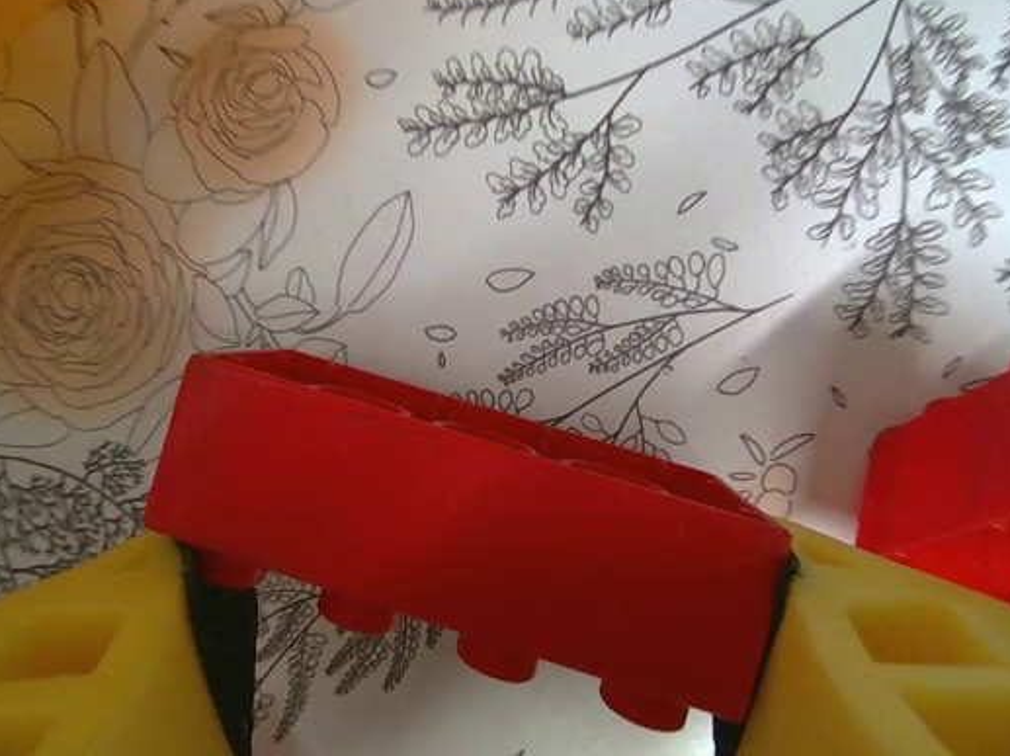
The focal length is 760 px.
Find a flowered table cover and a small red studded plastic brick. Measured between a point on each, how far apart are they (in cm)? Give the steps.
Flowered table cover: pixel (659, 139), depth: about 11.4 cm
Small red studded plastic brick: pixel (606, 561), depth: about 7.3 cm
Offset in the image plane: about 5.1 cm
Depth offset = 11.4 - 7.3 = 4.1 cm
Distance = sqrt(offset in the image plane^2 + depth offset^2) = sqrt(5.1^2 + 4.1^2) = 6.5 cm
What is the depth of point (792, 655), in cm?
6.9
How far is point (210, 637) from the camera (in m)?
0.080
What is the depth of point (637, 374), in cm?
11.3
